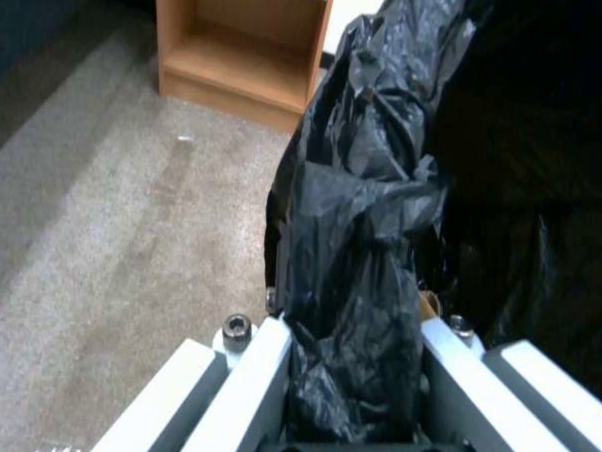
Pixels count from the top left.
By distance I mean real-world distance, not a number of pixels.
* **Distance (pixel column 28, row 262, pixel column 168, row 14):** 516 mm
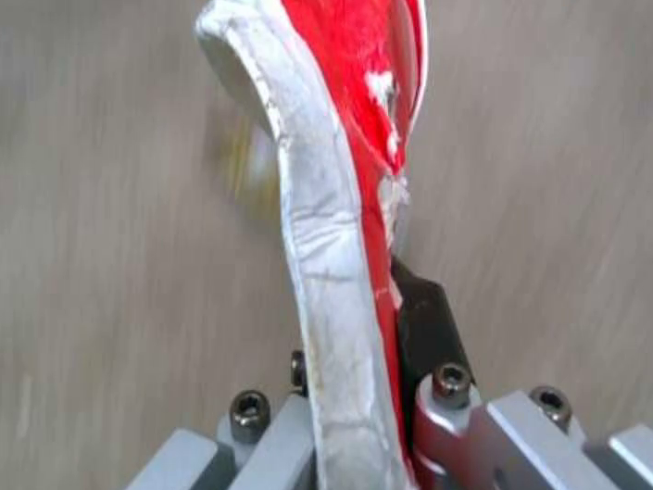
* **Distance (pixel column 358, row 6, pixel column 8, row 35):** 590 mm
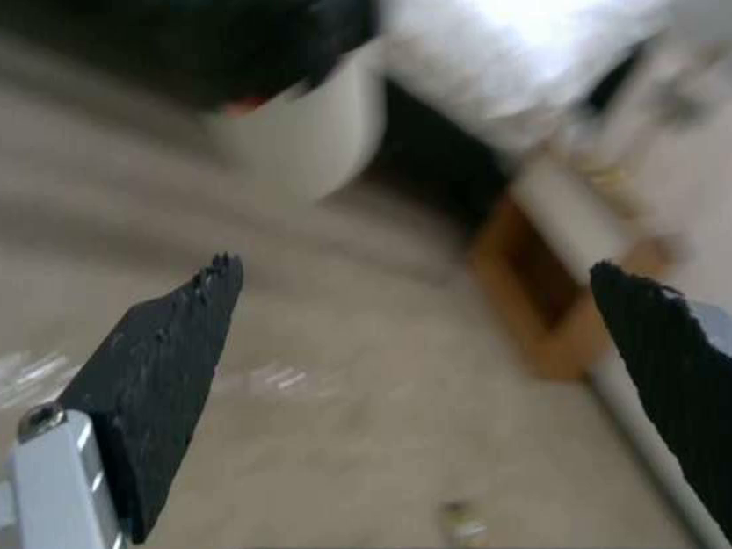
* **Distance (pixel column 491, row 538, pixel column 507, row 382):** 430 mm
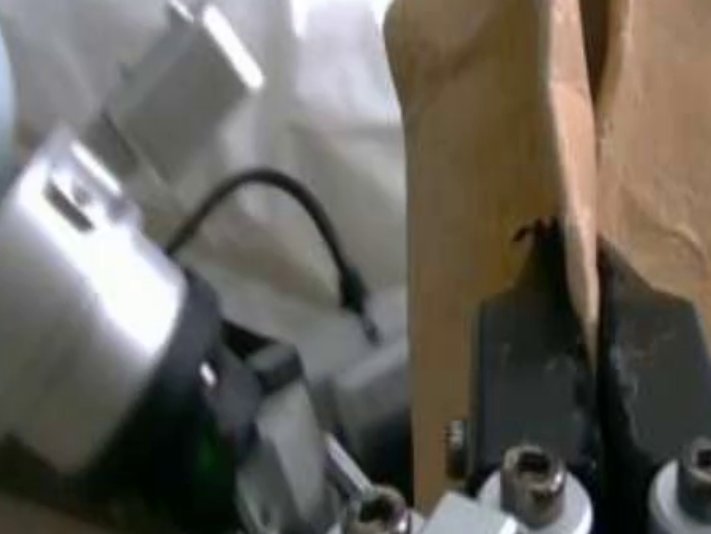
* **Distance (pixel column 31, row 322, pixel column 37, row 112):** 367 mm
